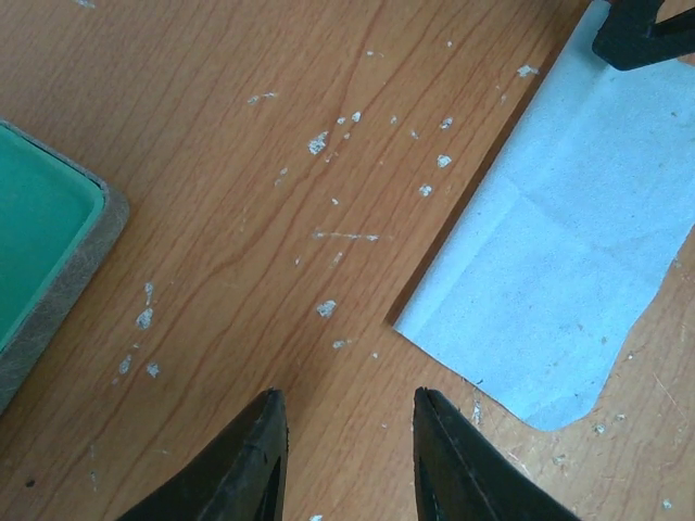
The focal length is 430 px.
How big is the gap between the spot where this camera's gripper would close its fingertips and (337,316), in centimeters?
4.8

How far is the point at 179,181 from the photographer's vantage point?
14.3 centimetres

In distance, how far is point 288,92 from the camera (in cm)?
14.7

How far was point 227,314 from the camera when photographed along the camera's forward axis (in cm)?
13.9

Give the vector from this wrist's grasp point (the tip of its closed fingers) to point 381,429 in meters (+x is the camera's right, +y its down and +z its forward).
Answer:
(0.011, 0.019, 0.041)

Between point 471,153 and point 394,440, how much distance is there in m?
0.099

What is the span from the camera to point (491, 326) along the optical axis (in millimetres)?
140

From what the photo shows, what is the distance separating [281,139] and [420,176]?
1.94 inches

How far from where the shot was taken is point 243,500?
65 mm

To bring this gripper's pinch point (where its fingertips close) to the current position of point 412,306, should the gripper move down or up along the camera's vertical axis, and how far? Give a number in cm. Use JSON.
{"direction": "up", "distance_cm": 2.0}

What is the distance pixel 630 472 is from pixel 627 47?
13.6cm

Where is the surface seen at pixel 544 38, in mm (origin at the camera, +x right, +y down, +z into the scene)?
(72, -81, 151)

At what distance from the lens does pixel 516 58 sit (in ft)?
0.494

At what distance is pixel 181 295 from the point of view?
139 mm

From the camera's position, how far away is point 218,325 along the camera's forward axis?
13.9 cm

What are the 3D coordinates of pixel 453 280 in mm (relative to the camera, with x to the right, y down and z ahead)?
(36, 6, 141)

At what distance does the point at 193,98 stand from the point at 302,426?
0.116 meters

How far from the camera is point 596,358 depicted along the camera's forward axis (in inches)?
5.48

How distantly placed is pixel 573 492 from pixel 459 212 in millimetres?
98

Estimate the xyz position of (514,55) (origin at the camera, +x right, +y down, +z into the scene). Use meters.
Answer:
(0.061, -0.074, 0.151)

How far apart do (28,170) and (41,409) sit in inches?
3.08

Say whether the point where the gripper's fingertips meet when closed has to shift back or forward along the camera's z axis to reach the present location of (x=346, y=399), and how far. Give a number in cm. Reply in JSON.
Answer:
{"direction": "forward", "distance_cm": 4.2}
